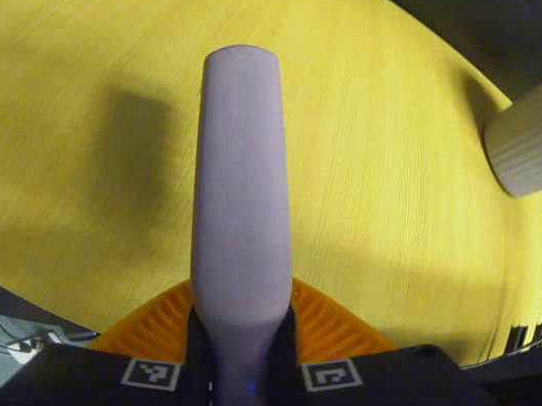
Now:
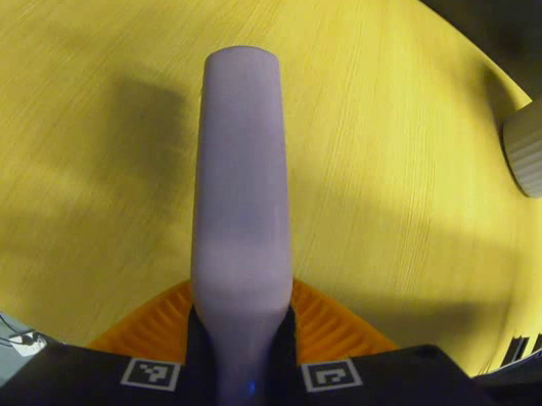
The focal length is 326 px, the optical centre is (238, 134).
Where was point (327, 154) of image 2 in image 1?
[332, 151]
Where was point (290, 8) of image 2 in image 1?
[291, 19]
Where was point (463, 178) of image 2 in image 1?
[452, 174]
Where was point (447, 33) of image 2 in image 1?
[432, 41]
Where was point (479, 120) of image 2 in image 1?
[463, 123]
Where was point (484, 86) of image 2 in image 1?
[466, 91]
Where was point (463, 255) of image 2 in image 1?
[458, 244]
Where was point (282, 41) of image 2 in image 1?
[286, 49]
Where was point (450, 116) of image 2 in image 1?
[437, 118]
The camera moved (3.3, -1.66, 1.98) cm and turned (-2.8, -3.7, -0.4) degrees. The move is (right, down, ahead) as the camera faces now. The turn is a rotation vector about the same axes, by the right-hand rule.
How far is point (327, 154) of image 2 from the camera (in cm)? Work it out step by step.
In image 1: (332, 151)
Lens distortion: small
Without the rotation = (332, 151) rotated by (2.8, 3.7, 0.4) degrees = (355, 136)
Shift in x = 355 - 327 = 28 px
Pixels from centre = 355 - 238 = 117 px
Depth = (focal length * move right - pixels from centre * move ahead) / shift = (326 * 3.3 - 117 * 1.98) / 28 = (1075.8 - 231.66) / 28 = 844.14 / 28 = 30.1 cm
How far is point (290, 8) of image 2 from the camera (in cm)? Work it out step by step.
In image 1: (291, 19)
Lens distortion: too large to triangulate
Depth: about 37.8 cm
